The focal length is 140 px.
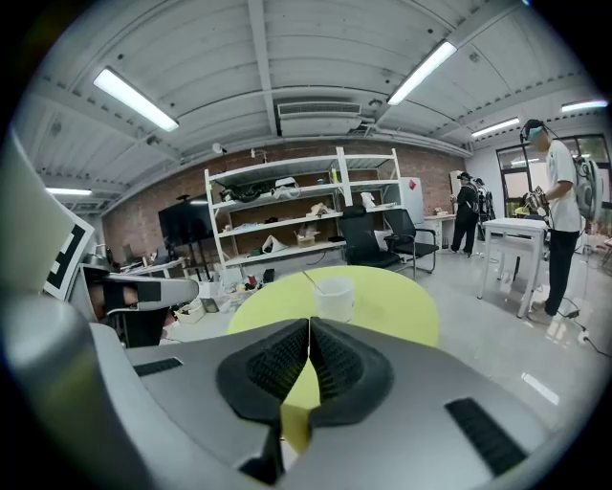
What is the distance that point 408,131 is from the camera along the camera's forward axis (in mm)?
2855

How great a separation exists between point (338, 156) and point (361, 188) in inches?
33.84

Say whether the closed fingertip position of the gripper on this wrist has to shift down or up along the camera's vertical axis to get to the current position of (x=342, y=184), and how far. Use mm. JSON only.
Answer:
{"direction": "up", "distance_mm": 1029}

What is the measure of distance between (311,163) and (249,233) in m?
1.750

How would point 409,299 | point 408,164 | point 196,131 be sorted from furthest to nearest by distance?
point 408,164 → point 196,131 → point 409,299

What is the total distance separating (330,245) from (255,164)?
2192 mm

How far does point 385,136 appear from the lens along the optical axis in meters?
2.607

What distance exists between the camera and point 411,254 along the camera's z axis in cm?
178.3

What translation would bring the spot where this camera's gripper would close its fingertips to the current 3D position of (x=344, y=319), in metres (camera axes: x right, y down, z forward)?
(0.098, 0.131, 0.235)

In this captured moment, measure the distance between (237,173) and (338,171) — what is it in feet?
5.933

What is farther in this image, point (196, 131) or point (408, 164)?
point (408, 164)

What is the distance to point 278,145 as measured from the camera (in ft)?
8.485

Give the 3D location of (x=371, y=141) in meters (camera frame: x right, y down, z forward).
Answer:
(1.489, -2.518, 2.854)

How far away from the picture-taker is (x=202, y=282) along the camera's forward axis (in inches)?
71.73

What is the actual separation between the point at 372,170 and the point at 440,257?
95.90 inches

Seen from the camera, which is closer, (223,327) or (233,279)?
(223,327)

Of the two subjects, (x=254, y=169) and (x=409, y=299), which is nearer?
(x=409, y=299)

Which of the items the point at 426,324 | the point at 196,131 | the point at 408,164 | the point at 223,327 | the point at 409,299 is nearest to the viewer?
the point at 426,324

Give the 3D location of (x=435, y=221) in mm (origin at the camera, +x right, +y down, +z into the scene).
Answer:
(2919, -583, 2699)

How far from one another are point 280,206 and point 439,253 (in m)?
3.775

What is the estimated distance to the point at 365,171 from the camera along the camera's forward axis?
2.910 meters

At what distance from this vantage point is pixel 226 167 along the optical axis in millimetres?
2520

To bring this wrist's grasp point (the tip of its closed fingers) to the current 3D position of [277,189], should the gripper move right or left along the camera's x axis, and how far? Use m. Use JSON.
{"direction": "left", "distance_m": 0.457}

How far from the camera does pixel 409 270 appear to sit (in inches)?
91.18

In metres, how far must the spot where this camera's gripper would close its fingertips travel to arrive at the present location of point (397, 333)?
0.315

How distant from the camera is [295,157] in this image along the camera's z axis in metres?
2.675

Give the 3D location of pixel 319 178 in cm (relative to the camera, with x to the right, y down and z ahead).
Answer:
(21.9, -137.3, 275.3)
